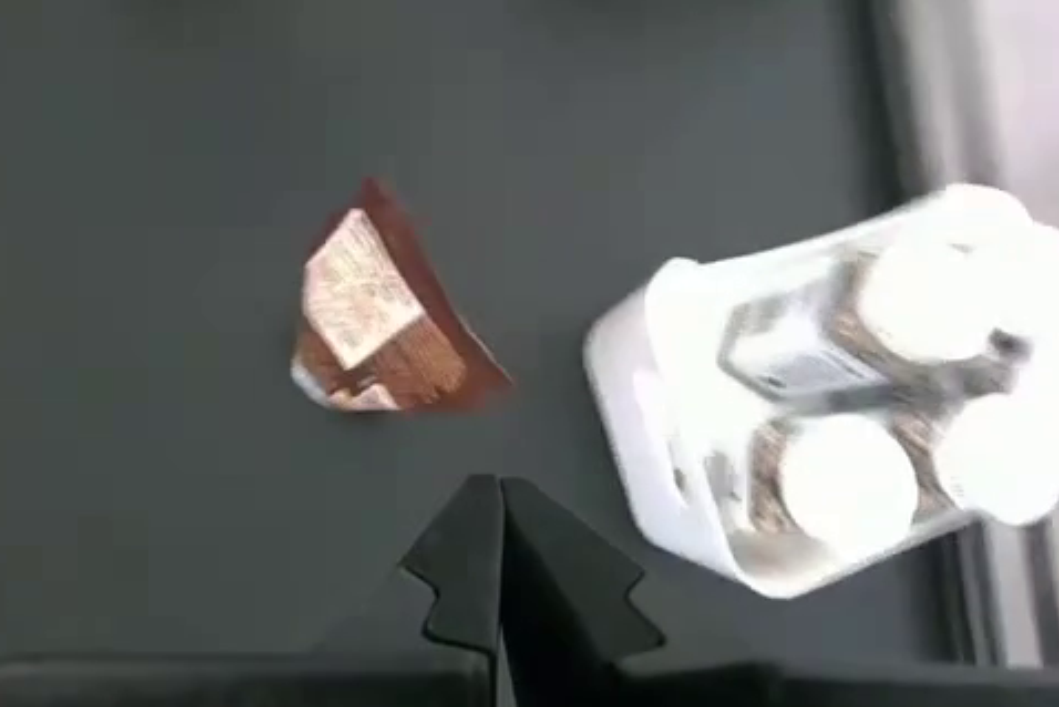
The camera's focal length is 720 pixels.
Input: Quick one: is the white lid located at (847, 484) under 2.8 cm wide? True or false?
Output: False
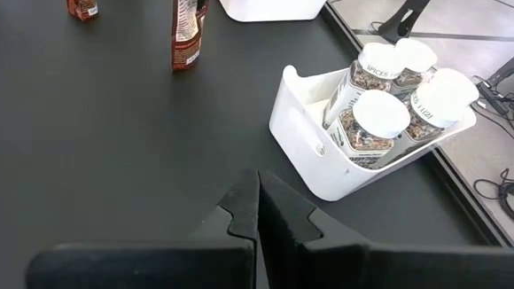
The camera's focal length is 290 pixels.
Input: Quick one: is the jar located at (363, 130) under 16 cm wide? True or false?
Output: True
